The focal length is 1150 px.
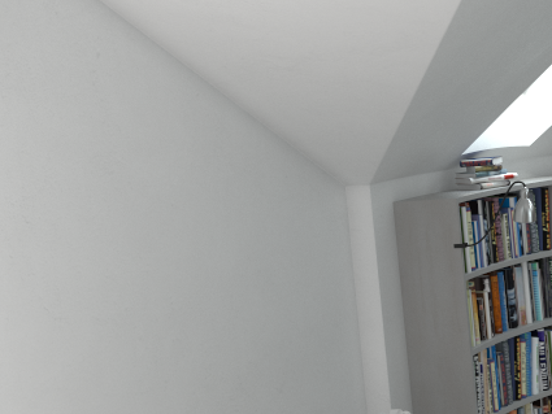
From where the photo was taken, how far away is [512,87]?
5646 mm

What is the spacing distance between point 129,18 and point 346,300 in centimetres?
208

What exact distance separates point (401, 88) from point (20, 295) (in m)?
1.72

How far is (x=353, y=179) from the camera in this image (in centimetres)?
558

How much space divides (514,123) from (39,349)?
145 inches

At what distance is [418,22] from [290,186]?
144 centimetres

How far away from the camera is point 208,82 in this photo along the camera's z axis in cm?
459

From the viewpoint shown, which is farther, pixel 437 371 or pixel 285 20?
pixel 437 371

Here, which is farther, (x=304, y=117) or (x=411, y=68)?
(x=304, y=117)

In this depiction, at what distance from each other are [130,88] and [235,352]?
1.20 metres

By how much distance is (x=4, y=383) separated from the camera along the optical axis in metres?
3.47

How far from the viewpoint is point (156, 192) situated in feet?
13.9

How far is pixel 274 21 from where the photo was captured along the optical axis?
13.1 feet

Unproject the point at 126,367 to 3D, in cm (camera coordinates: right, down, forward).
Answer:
(-51, 55, 401)

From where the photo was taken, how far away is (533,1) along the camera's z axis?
4.34 metres

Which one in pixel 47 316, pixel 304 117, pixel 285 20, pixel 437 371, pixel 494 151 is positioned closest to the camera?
pixel 47 316

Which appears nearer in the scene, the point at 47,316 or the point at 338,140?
the point at 47,316

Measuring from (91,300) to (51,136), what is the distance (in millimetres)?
563

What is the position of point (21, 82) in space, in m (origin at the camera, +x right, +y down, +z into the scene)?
(-0.79, -0.39, 3.60)

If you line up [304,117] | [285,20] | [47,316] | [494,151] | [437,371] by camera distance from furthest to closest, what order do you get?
[494,151], [437,371], [304,117], [285,20], [47,316]

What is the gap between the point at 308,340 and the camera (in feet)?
17.2

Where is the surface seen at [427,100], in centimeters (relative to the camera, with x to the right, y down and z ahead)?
(63, -44, 475)

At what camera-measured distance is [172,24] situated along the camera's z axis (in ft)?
13.5
